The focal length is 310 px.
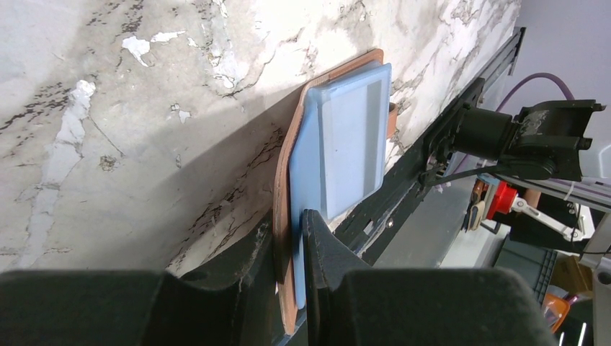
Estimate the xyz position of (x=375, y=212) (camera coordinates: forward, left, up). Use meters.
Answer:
(0.320, -0.069, -0.036)

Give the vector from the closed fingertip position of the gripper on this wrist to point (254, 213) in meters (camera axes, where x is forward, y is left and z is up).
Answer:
(0.021, 0.022, -0.001)

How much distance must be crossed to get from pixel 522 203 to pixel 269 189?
4.728ft

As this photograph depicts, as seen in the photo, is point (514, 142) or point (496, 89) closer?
point (514, 142)

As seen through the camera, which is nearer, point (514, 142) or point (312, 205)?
point (312, 205)

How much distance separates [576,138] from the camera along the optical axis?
1.025 ft

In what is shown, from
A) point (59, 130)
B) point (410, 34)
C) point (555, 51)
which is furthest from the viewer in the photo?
point (555, 51)

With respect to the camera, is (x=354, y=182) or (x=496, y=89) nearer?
(x=354, y=182)

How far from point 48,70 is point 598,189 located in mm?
840

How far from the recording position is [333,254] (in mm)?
90

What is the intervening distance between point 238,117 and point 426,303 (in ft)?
0.399

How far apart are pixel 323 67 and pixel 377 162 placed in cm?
8.1

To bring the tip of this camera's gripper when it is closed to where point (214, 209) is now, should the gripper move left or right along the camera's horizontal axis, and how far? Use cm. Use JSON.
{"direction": "left", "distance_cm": 3.7}

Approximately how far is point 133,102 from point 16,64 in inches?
1.14

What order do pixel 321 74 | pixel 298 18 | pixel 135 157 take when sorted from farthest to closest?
pixel 321 74
pixel 298 18
pixel 135 157

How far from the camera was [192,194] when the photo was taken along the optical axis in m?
0.133

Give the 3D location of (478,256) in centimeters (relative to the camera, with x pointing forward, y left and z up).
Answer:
(249.3, -136.4, -64.6)

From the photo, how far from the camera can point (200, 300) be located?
0.044 m

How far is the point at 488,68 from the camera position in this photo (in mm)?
495

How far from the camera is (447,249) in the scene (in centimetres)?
86.8

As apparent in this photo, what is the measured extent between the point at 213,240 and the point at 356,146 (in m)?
0.101

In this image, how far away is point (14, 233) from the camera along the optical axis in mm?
89

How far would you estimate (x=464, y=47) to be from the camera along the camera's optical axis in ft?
1.169

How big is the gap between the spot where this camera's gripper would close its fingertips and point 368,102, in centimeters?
8.4

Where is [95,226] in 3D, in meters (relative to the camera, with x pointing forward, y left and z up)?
(0.106, 0.073, -0.017)

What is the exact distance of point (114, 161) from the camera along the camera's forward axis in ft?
0.340

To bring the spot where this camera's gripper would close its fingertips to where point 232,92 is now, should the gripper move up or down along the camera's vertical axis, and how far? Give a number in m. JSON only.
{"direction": "up", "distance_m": 0.054}
